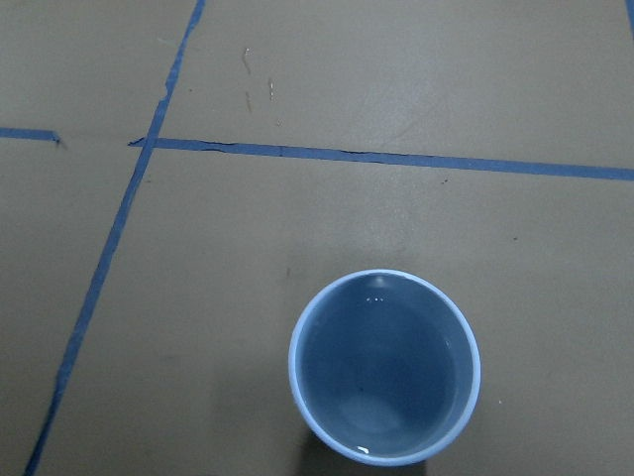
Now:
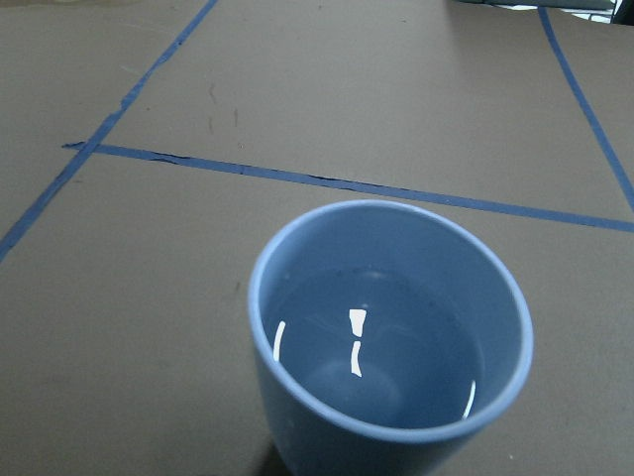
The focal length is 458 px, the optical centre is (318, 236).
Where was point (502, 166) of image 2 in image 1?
[529, 115]
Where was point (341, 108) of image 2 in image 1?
[369, 61]
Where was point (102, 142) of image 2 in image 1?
[159, 135]
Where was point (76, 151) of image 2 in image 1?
[140, 148]
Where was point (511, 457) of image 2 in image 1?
[500, 402]
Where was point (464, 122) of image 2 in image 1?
[495, 61]
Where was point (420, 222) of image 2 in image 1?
[410, 285]
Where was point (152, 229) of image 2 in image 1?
[214, 223]
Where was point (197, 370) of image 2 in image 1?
[266, 345]
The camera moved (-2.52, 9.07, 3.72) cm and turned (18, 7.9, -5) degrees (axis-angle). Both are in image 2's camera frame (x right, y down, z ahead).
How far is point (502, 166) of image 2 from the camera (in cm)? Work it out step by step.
Match in image 1: (529, 115)
Lens distortion: small
With the camera's turn undone = (529, 115) rotated by (-18, -7.9, 5) degrees = (455, 279)
Disparity in y = 279 - 166 = 113 px
Pixels from centre = 279 - 236 = 43 px
Depth = (focal length * move down - pixels from centre * move ahead) / disparity = (458 * 9.07 - 43 * 3.72) / 113 = (4154.06 - 159.96) / 113 = 3994.1 / 113 = 35.3 cm
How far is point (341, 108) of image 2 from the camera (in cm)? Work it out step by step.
Match in image 1: (369, 61)
Lens distortion: small
With the camera's turn undone = (369, 61) rotated by (-18, -7.9, 5) degrees = (312, 215)
Disparity in y = 215 - 108 = 107 px
Pixels from centre = 215 - 236 = -21 px
Depth = (focal length * move down - pixels from centre * move ahead) / disparity = (458 * 9.07 - (-21) * 3.72) / 107 = (4154.06 - (-78.12)) / 107 = 4232.18 / 107 = 39.6 cm
